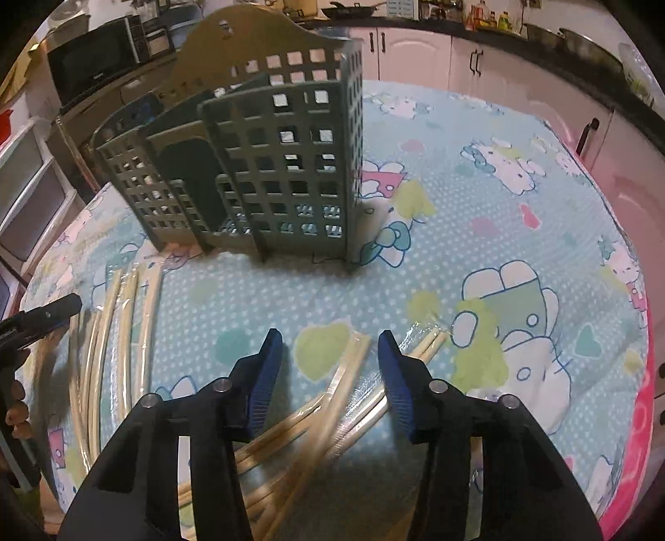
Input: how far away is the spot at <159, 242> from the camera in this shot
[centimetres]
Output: 18.1
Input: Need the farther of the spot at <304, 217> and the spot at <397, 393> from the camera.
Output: spot at <304, 217>
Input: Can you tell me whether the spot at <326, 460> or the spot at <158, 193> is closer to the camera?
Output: spot at <326, 460>
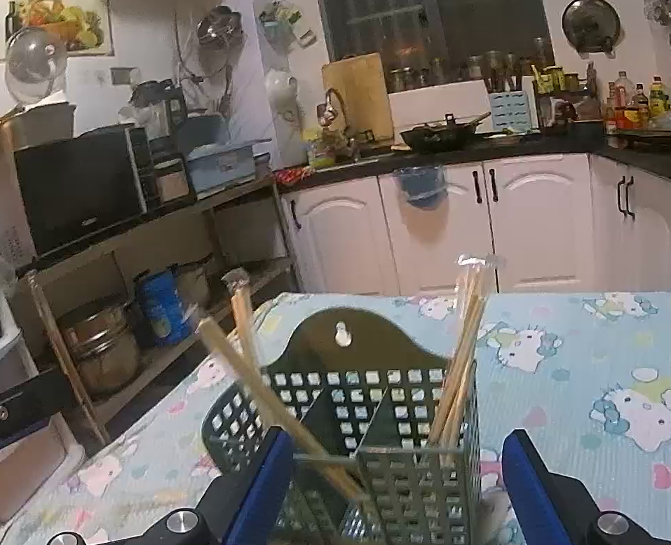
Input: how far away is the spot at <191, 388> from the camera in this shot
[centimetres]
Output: 57.1
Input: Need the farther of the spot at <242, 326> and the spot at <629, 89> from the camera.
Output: spot at <629, 89>
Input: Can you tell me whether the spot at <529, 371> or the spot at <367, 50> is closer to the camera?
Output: spot at <529, 371>
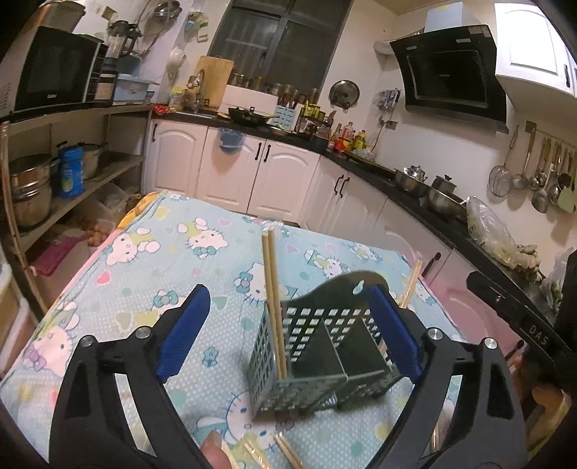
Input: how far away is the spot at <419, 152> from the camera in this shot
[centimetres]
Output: 129.7
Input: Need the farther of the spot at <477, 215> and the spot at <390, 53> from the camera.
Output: spot at <390, 53>
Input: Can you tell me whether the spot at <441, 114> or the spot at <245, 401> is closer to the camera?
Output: spot at <245, 401>
